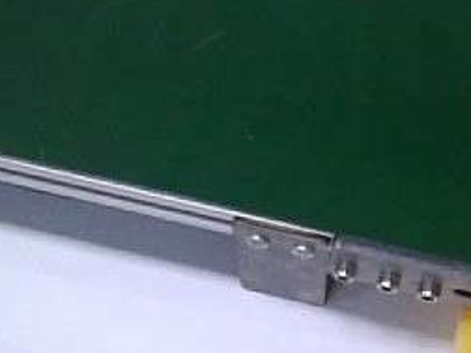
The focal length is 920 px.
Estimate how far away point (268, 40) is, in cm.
32.2
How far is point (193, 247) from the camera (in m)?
0.36
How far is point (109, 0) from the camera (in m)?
0.33
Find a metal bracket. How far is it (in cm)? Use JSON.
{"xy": [281, 258], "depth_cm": 31.6}
